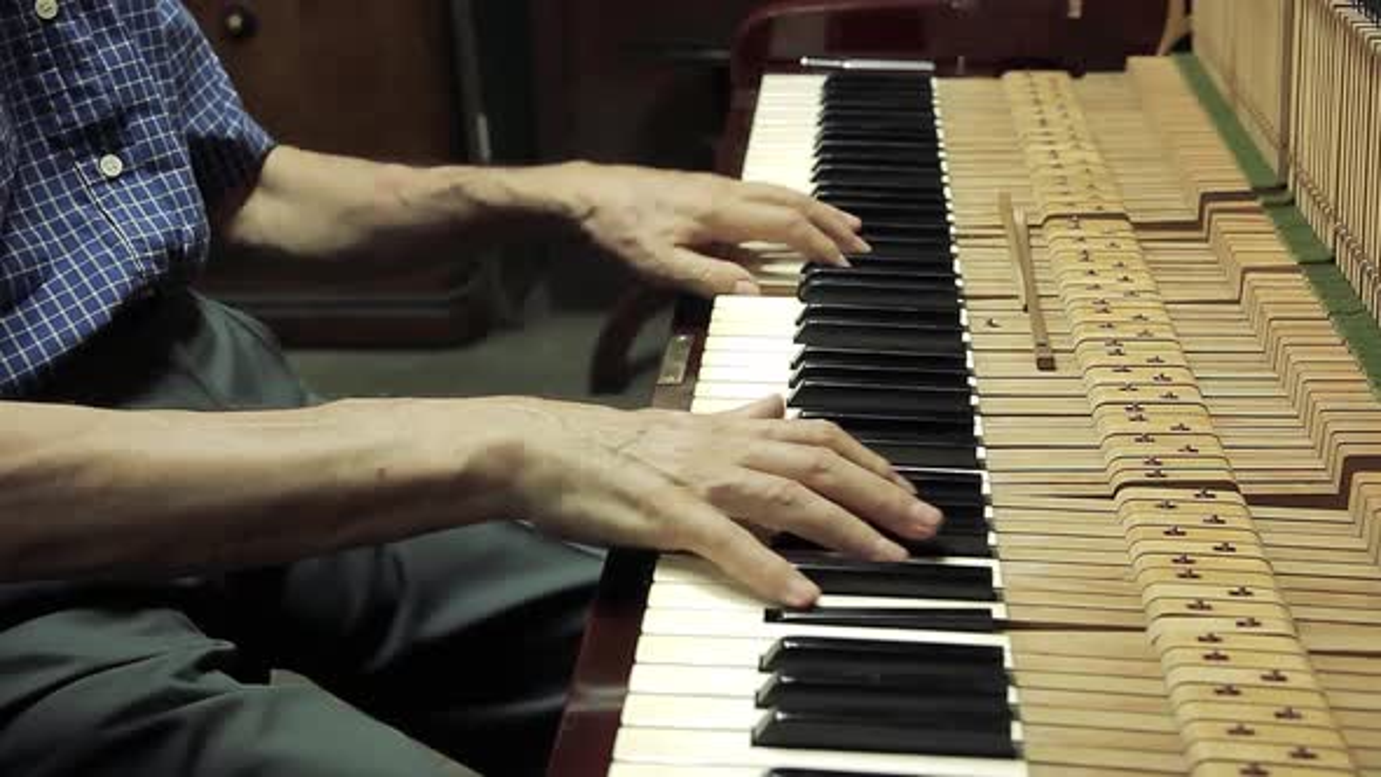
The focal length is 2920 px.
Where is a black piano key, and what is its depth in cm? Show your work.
Location: (878, 736)
Endpoints: (754, 729), (1014, 747)
Size in the image = √((1014 − 754)² + (747 − 729)²) = 261 px
True size ≈ 9.4 cm
Depth = focal length × true size / size in the image = 2920 × 9.4 / 261 = 105.2 cm
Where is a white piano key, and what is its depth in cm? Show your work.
Location: (703, 712)
Endpoints: (623, 707), (1021, 731)
Size in the image = √((1021 − 623)² + (731 − 707)²) = 399 px
True size ≈ 14.7 cm
Depth = focal length × true size / size in the image = 2920 × 14.7 / 399 = 107.6 cm
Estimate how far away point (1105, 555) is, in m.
1.160
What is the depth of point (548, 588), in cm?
145.2
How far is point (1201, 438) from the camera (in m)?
1.215
